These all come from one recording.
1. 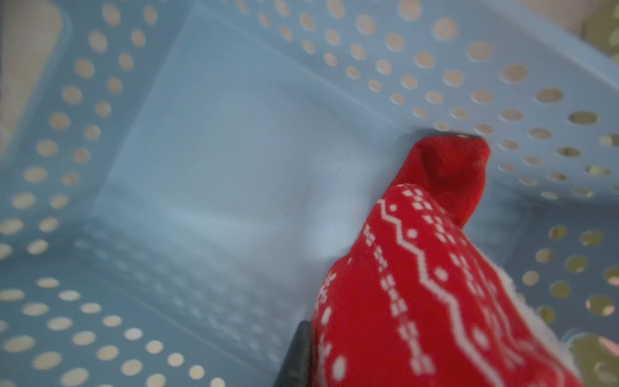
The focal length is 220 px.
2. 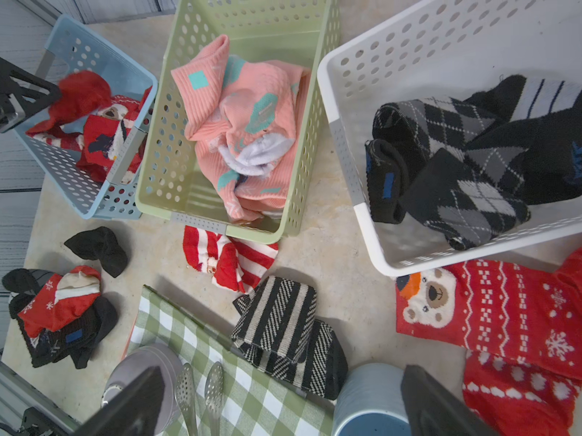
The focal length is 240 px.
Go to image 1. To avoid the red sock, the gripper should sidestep left.
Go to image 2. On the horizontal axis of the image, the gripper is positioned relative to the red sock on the left.
